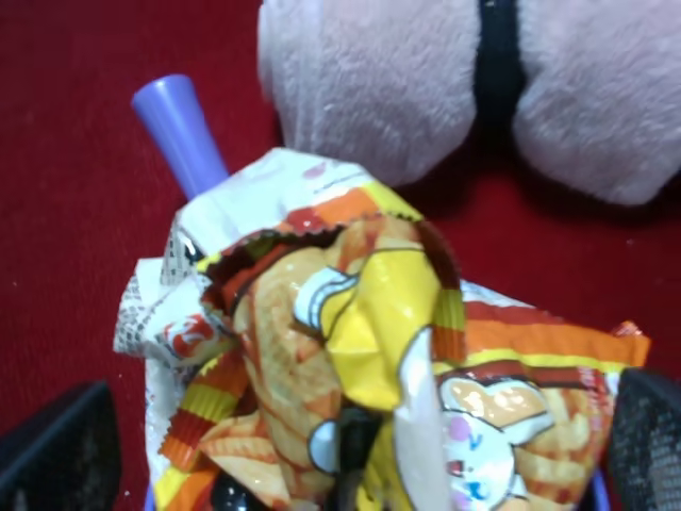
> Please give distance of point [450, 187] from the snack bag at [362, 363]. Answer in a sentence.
Taking depth into account, point [450, 187] and the snack bag at [362, 363] are 180 mm apart.
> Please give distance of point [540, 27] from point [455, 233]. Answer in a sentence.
Taking depth into account, point [540, 27] and point [455, 233] are 87 mm apart.
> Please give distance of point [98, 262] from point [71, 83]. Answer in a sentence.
Taking depth into account, point [98, 262] and point [71, 83] are 93 mm apart.
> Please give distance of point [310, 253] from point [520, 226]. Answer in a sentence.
Taking depth into account, point [310, 253] and point [520, 226] are 167 mm apart.
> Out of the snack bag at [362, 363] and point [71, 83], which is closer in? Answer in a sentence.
For the snack bag at [362, 363] versus point [71, 83], closer to the camera is the snack bag at [362, 363].
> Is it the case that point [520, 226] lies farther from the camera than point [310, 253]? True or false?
true
